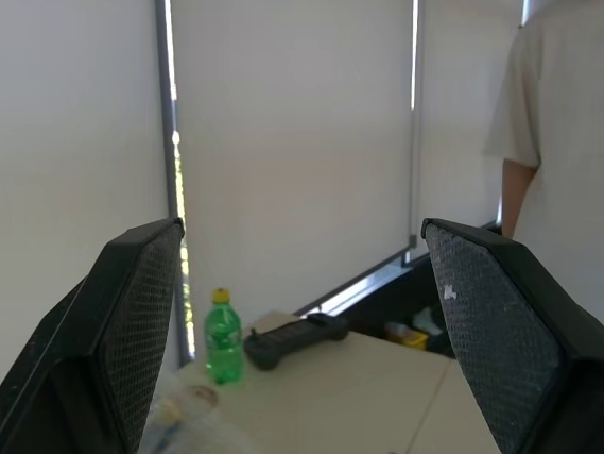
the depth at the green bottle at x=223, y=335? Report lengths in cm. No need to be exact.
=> I'd estimate 68 cm.
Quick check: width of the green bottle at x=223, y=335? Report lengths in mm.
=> I'd estimate 60 mm.
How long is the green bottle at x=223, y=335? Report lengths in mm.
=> I'd guess 158 mm.
